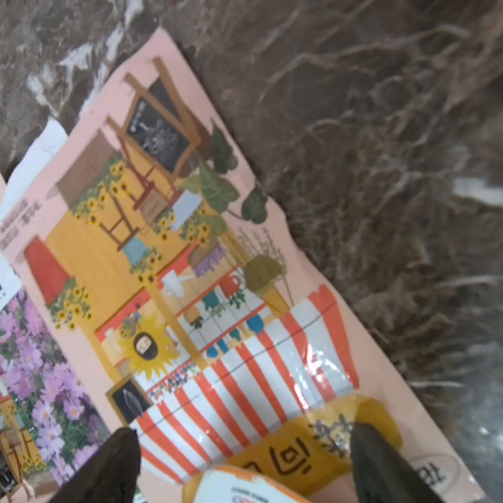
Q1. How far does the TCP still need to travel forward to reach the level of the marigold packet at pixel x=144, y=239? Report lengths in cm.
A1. 4.5 cm

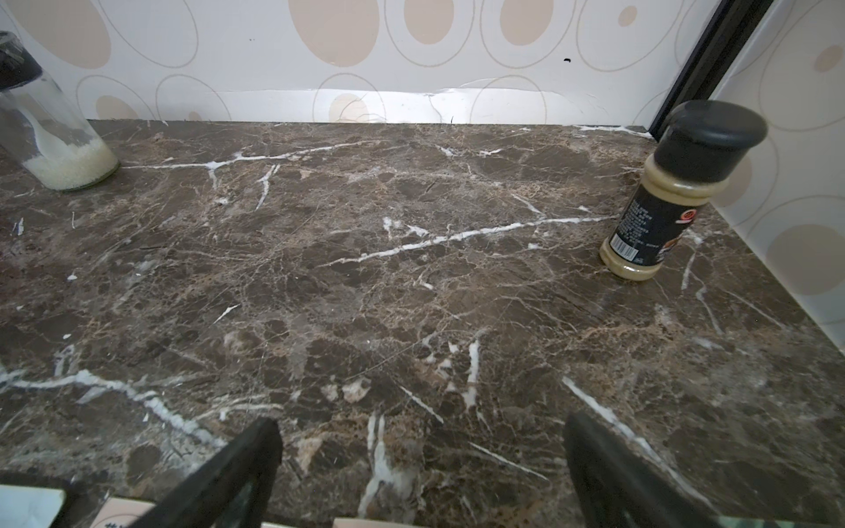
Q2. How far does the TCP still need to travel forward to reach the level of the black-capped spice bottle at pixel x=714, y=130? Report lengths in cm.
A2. 9.6 cm

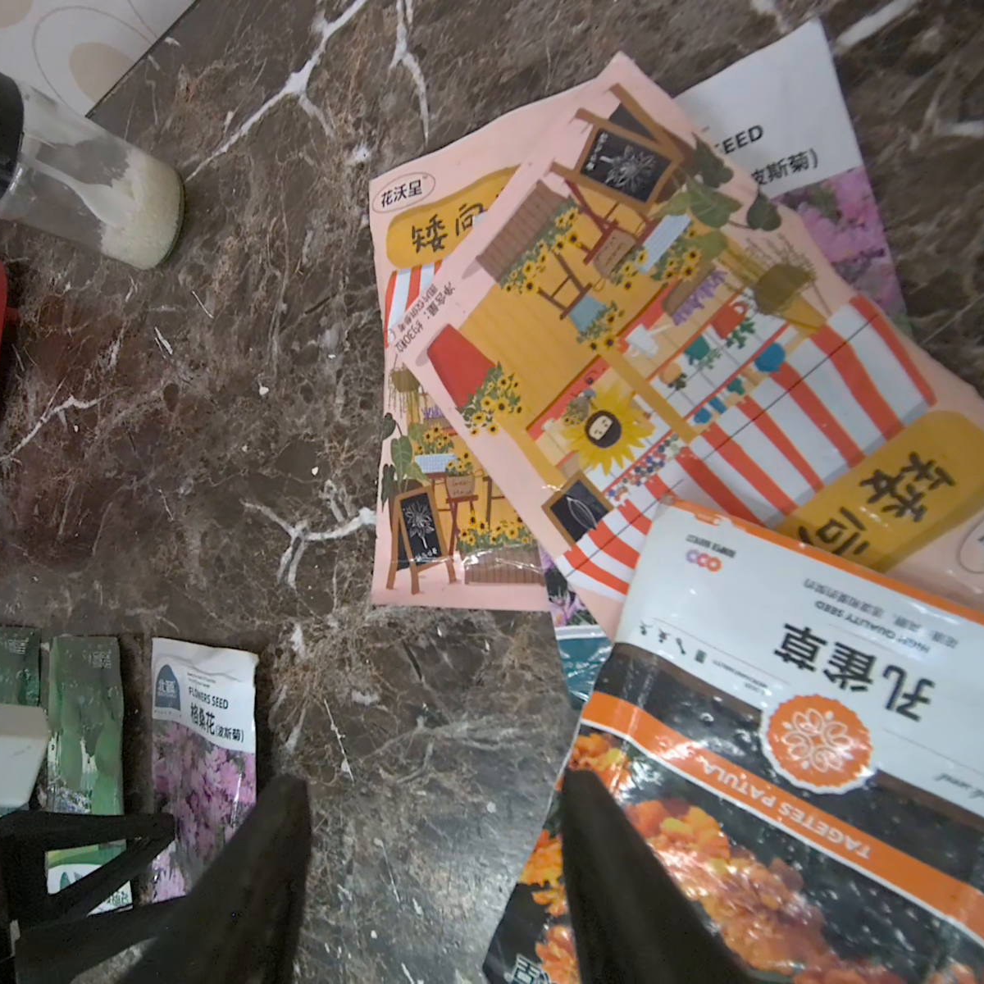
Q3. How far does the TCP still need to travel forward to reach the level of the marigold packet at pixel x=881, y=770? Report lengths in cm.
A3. 3.3 cm

